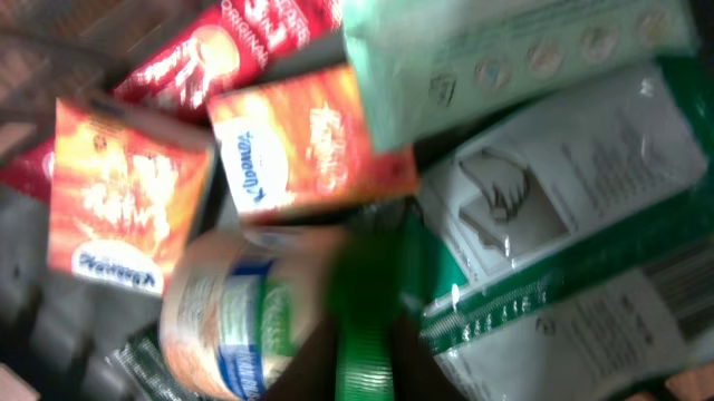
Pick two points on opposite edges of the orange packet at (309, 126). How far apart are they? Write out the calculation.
Real size: about 5.0 cm
Endpoints: (298, 77), (329, 208)
Size in the image = sqrt((329 - 298)^2 + (208 - 77)^2) = 135 px
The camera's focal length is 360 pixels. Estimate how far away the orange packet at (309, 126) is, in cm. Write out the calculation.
Distance from the camera = focal length * real size / size in the image = 360 * 5.0 / 135 = 13.3 cm
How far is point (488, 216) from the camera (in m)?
0.153
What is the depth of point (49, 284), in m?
0.179
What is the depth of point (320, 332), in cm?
8.1
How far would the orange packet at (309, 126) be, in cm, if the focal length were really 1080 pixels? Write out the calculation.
Distance from the camera = focal length * real size / size in the image = 1080 * 5.0 / 135 = 40.0 cm
